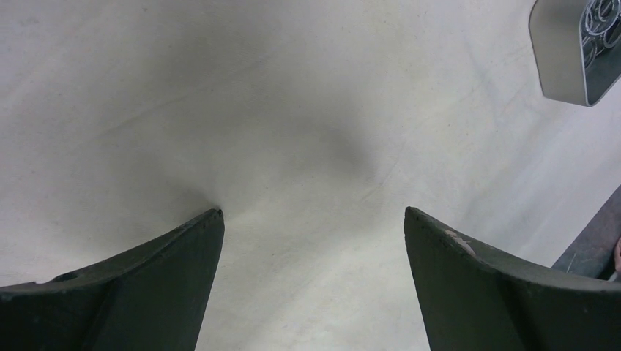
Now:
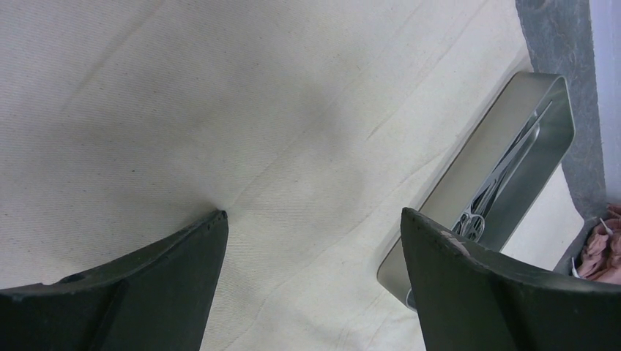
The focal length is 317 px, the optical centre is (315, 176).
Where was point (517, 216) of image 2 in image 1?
out of view
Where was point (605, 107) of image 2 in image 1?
out of view
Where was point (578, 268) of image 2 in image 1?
out of view
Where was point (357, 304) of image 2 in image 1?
[497, 61]
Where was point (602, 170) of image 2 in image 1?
out of view
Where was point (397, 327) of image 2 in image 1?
[516, 130]
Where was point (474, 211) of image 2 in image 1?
out of view
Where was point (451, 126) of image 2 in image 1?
out of view
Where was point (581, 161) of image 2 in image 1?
out of view
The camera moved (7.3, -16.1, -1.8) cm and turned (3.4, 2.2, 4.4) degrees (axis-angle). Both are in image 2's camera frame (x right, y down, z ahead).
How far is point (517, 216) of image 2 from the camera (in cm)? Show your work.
Same point in image 1: out of view, so can't triangulate
Estimated depth ≈ 26.8 cm
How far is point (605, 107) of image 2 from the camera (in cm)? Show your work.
Same point in image 1: out of view, so can't triangulate
Estimated depth ≈ 37.4 cm
